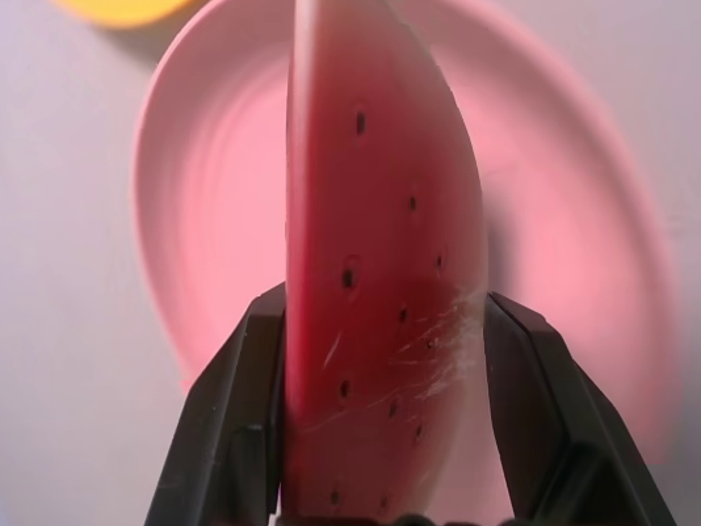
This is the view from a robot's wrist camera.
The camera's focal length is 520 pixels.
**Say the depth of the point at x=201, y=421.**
79 mm

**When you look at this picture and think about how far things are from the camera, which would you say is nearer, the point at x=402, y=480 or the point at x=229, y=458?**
the point at x=229, y=458

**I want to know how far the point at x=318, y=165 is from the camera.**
68 mm

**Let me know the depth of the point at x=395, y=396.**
96 mm

